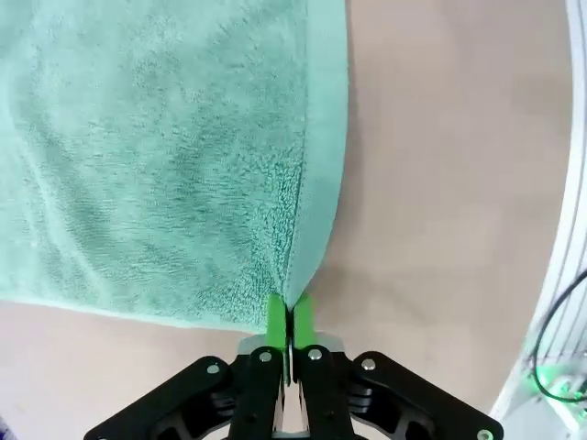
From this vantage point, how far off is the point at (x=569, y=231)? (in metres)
approximately 0.273 m

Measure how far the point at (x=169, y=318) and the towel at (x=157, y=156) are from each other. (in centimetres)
approximately 9.3 cm

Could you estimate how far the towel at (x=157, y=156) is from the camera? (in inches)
approximately 5.9 in

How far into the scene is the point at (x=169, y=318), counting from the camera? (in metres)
approximately 0.181 m

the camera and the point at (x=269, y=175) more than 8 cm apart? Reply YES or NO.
YES

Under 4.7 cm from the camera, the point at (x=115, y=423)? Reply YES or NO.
NO

